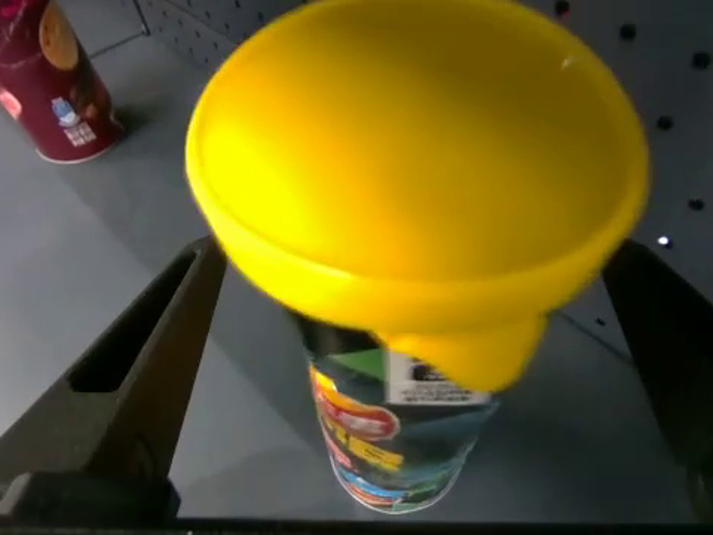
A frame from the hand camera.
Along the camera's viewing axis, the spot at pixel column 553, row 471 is 23 cm out.
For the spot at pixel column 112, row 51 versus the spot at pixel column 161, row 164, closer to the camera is the spot at pixel column 161, row 164.
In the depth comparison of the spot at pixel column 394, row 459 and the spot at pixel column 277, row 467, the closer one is the spot at pixel column 394, row 459.
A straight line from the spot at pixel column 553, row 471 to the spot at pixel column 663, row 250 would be 12 cm long.
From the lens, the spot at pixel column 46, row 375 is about 28 cm away.
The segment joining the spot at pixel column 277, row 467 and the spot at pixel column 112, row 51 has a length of 42 cm.
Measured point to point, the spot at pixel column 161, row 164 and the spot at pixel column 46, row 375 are 17 cm apart.
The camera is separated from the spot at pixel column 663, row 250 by 20 cm.
